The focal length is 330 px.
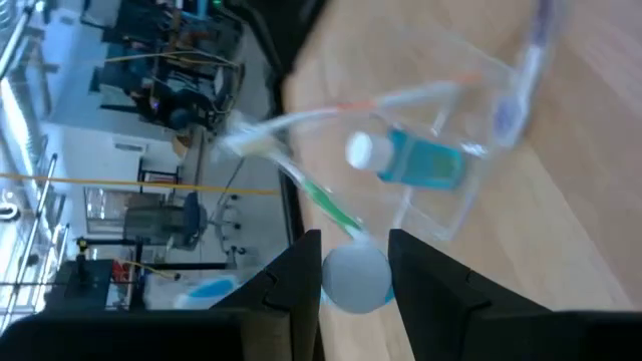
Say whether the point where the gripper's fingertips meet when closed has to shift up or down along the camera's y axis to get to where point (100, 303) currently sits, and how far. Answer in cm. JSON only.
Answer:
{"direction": "down", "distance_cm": 88.0}

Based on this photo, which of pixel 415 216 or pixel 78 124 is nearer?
pixel 415 216

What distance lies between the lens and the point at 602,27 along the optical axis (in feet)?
0.590

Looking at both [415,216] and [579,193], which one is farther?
[415,216]

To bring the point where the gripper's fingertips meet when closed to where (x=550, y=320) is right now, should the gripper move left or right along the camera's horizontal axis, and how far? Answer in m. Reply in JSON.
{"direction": "right", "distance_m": 0.018}

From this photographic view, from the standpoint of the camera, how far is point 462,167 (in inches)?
9.56

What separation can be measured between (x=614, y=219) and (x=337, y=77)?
334 millimetres

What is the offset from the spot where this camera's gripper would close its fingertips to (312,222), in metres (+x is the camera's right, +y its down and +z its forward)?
(-0.025, 0.032, 0.331)

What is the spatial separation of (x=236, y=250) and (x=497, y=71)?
128.58 inches

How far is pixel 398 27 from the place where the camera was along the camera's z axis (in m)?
0.332

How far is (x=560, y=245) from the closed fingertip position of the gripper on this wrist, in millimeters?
148

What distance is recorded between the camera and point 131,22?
3.929 m

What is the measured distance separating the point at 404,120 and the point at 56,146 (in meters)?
5.535

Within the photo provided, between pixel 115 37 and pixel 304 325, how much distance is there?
16.296 feet

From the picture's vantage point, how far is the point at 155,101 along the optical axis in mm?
4104

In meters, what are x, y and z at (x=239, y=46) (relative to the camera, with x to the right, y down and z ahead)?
(-1.090, -1.776, 4.179)

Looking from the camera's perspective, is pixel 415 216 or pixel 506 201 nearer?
pixel 506 201

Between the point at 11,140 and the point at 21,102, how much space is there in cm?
50.3

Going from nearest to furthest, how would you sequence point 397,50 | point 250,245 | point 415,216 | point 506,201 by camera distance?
point 506,201 < point 415,216 < point 397,50 < point 250,245

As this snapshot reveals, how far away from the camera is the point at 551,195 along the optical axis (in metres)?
0.193

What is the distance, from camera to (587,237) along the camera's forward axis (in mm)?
175

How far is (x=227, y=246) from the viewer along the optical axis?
11.541 feet

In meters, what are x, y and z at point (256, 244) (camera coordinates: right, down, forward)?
(-0.600, 0.536, 2.895)

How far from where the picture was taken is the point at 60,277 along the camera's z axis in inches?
93.85

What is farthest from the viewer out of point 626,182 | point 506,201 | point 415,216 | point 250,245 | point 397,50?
point 250,245

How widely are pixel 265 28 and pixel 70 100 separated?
5326 mm

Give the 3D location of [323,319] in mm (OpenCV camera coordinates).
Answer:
(0, 163, 390)
